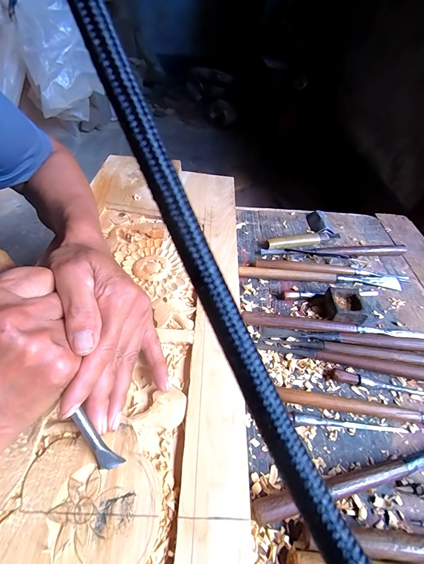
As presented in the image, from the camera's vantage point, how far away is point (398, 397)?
30.1 centimetres

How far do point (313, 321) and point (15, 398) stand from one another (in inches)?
12.47

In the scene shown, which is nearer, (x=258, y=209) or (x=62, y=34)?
(x=258, y=209)

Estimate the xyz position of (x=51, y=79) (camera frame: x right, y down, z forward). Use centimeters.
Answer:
(-65.3, -82.6, 106.3)

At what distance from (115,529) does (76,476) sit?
4.5 centimetres

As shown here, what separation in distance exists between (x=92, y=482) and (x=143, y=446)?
1.59 inches

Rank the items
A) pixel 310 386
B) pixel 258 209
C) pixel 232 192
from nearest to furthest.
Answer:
pixel 310 386 < pixel 232 192 < pixel 258 209

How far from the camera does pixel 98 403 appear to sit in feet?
0.66

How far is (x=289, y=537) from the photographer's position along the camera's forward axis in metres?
0.22

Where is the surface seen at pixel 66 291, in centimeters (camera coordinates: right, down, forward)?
(-11.1, 0.7, 19.9)

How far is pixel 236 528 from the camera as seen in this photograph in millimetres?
180

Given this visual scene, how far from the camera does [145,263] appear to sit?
0.35 m

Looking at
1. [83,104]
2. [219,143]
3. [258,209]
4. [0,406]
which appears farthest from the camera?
[219,143]

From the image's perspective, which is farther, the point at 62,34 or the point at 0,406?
the point at 62,34

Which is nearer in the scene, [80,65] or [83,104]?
[80,65]

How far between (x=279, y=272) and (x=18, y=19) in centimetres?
138.8

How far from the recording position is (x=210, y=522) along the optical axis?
0.18 meters

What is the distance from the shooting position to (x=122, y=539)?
0.567 feet

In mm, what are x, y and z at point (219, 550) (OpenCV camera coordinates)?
(5, 177, 173)

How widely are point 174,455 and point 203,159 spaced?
8.177ft

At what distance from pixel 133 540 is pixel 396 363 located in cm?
31.7

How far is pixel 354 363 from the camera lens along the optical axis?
0.32 metres

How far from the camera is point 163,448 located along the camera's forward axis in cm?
21.4
